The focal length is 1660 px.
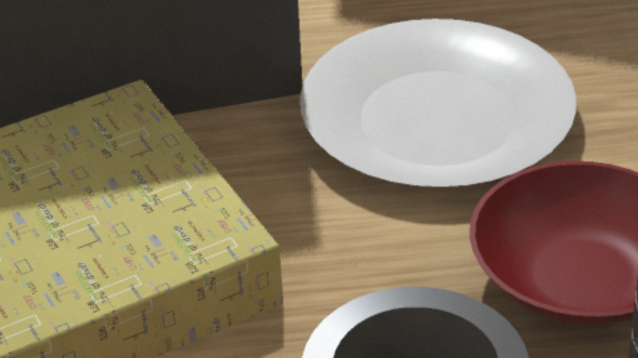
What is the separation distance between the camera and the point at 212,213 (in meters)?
0.847

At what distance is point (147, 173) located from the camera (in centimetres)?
87.3

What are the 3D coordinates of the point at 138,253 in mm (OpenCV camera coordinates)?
(-89, 37, 826)

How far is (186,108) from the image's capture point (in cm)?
97.8

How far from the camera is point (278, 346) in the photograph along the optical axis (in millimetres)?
832

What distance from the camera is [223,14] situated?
3.092 feet

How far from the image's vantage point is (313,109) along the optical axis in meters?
0.952

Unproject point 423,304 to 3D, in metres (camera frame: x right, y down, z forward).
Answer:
(0.049, 0.059, 0.782)

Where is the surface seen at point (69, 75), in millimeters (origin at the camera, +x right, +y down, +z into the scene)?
(-141, -59, 945)

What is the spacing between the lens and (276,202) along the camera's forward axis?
0.916 metres

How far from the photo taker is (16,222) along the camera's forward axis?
0.847 m

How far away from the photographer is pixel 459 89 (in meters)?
0.982
